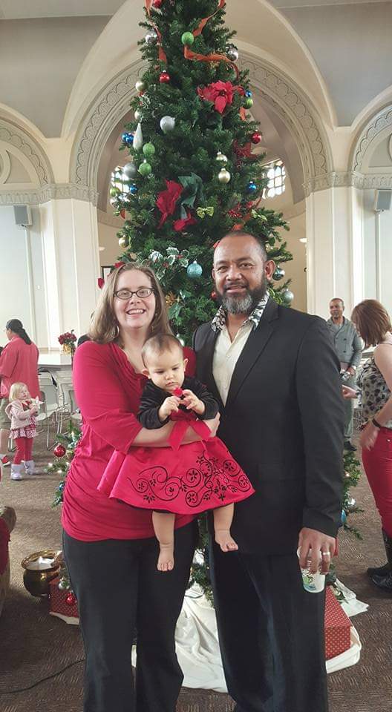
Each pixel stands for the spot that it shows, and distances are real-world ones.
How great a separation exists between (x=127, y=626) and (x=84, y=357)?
0.94m

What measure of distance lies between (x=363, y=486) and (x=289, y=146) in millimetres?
10271

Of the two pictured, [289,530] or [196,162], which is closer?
[289,530]

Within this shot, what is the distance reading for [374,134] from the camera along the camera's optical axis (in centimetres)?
1000

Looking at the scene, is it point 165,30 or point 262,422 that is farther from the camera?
point 165,30

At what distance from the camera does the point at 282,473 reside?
1720 mm

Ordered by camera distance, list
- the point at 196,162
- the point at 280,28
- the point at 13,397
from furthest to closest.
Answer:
the point at 280,28 → the point at 13,397 → the point at 196,162

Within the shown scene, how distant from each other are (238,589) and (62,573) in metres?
1.55

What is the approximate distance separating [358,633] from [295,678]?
4.48 ft

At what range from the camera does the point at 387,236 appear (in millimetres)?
10570

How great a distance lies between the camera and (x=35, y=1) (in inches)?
365

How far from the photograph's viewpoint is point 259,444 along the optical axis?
5.66 ft

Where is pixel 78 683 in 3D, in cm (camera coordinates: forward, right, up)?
(252, -62, -171)

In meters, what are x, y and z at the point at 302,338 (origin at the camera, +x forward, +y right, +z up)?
(1.70, 0.38, 0.06)

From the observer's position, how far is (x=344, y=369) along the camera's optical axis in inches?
268

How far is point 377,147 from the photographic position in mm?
10234

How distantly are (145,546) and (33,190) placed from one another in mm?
10525

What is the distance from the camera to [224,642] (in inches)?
80.0

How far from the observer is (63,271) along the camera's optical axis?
1041 centimetres

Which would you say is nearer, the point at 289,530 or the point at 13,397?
the point at 289,530

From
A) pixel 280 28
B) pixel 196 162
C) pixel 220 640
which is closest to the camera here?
pixel 220 640

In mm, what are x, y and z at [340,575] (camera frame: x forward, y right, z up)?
(3555, 1068, -1622)

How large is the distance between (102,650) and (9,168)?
11.0 meters
